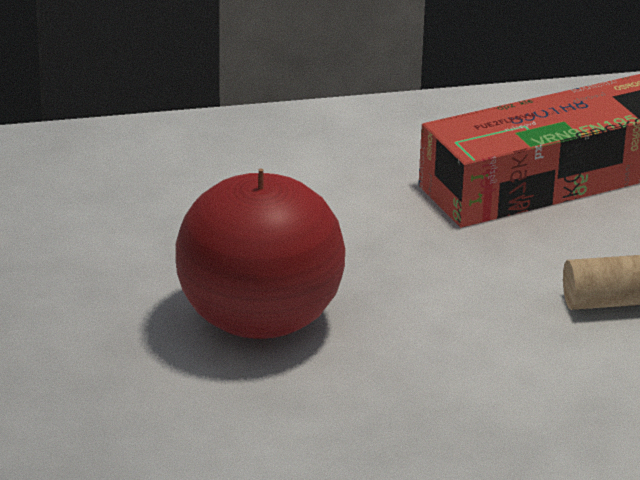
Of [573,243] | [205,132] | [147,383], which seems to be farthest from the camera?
[205,132]

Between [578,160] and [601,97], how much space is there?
0.157 feet

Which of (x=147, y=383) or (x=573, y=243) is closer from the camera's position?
(x=147, y=383)

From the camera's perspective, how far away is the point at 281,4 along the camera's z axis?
112.22 inches

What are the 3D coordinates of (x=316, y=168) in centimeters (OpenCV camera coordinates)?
(-0.2, -3.9, 124.1)

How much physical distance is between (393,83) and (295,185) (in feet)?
6.15

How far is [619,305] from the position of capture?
1.12m

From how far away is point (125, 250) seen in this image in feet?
3.83

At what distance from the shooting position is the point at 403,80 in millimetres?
2947

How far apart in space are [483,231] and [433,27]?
199.9 centimetres

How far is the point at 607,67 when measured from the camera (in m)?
3.08

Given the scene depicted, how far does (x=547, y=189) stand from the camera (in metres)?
1.21

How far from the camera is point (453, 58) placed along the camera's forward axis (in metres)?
3.09

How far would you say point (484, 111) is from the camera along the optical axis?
3.991ft

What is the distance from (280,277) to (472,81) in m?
2.00

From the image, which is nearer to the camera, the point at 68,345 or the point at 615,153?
the point at 68,345

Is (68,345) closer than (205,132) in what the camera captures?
Yes

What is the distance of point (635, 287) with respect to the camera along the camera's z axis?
3.665ft

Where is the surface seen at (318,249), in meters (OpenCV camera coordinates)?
(-0.001, 0.004, 1.067)

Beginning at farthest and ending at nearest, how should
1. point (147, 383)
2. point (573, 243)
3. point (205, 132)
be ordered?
point (205, 132) → point (573, 243) → point (147, 383)

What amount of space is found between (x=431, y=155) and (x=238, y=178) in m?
0.15

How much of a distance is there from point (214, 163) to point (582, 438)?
0.987 ft

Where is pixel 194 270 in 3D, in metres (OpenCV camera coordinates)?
(-0.059, 0.014, 1.070)
